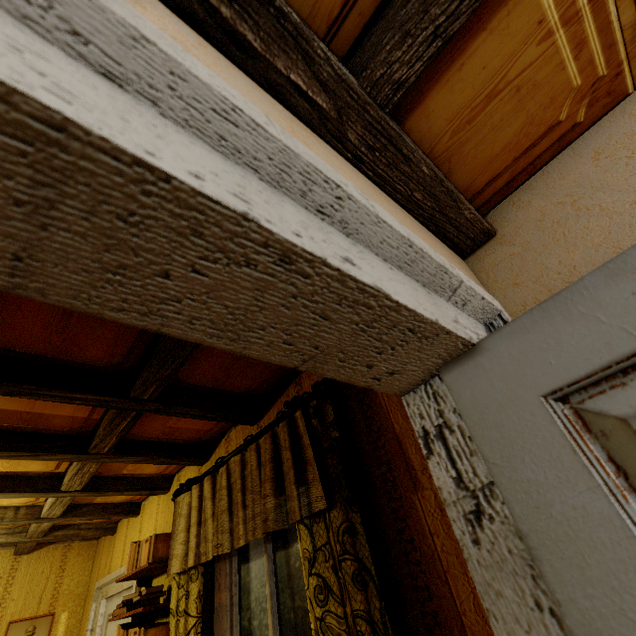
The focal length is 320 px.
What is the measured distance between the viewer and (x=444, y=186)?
1.14 meters

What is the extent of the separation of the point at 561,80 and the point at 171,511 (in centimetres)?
391

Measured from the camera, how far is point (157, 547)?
2.46m

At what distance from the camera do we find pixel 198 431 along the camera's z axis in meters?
2.55

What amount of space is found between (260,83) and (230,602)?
2678 millimetres

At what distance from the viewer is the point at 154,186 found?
11.6 inches

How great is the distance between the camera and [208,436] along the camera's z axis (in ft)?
8.72

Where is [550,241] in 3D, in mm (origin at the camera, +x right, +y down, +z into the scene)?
(874, -286, 1198)

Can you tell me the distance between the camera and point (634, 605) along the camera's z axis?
397 millimetres

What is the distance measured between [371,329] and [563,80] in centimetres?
122

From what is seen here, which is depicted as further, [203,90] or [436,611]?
[436,611]

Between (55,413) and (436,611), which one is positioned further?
(55,413)

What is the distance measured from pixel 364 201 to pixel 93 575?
591 centimetres

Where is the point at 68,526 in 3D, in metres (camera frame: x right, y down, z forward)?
(-2.96, 2.46, 3.76)

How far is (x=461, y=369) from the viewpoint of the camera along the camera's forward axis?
654mm

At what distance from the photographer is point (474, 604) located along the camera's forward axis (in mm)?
1033

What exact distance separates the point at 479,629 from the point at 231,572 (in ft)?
5.43

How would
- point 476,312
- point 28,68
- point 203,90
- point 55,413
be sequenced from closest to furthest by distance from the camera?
point 28,68 → point 203,90 → point 476,312 → point 55,413

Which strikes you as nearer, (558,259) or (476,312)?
(476,312)

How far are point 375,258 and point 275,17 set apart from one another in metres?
0.64

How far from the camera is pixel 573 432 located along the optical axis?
50 centimetres

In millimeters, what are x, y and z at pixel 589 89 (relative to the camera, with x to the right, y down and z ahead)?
(943, -791, 1104)

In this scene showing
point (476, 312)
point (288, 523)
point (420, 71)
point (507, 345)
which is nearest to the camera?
point (507, 345)
